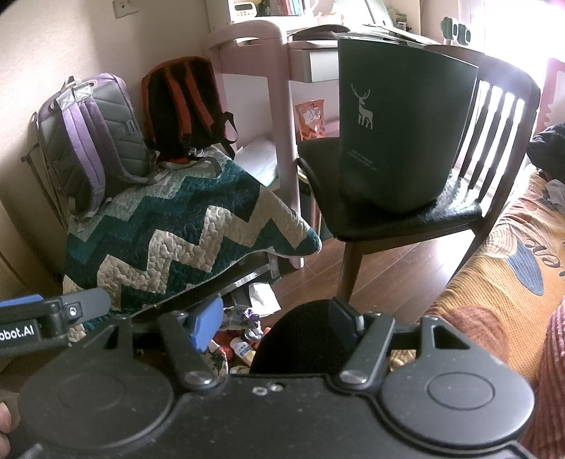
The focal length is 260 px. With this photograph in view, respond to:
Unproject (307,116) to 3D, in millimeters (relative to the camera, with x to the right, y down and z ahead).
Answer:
(121, -539, 1054)

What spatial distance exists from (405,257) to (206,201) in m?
0.75

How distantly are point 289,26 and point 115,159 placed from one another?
0.70 metres

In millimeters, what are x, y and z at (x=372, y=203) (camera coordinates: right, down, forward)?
(181, -71, 488)

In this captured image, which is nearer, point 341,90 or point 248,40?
point 341,90

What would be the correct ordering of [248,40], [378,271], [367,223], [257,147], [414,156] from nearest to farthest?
[414,156] < [367,223] < [248,40] < [378,271] < [257,147]

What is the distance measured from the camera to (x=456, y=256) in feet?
2.96

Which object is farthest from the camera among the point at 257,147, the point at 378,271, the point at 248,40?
the point at 257,147

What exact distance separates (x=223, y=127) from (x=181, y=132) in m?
0.16

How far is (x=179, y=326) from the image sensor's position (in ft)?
0.26

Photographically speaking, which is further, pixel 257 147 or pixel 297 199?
pixel 257 147

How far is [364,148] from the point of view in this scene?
42.0cm

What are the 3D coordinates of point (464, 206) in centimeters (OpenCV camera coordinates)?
(42.3, -7.8, 48.9)

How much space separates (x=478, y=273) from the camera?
0.38m

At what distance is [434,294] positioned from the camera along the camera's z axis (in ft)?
2.61

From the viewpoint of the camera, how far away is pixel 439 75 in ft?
0.85

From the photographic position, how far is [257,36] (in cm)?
47.5

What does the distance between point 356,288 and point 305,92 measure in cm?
84.1

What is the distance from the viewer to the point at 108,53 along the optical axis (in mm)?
565

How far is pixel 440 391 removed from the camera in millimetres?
45

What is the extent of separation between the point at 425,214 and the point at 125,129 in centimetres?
82.4

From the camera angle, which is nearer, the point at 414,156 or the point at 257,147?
the point at 414,156

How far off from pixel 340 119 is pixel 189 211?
416 millimetres
